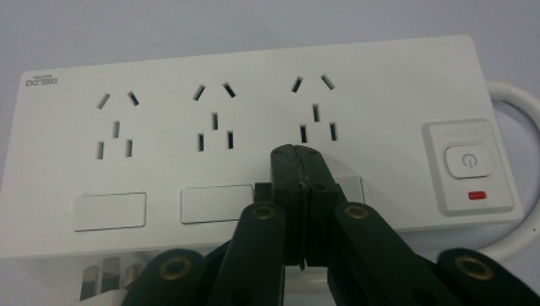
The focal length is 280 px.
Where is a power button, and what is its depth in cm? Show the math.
Position in the image: (469, 162)
Opposite edges: (446, 163), (491, 159)
Apparent span = √((491 - 446)² + (163 - 159)²) = 45 px
True span ≈ 1.8 cm
Distance = focal length · true span / apparent span = 280 · 1.8 / 45 = 11.2 cm
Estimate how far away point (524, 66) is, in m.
0.148
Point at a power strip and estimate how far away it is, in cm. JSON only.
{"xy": [145, 137], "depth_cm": 12.1}
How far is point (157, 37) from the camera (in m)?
0.163
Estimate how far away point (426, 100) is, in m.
0.120
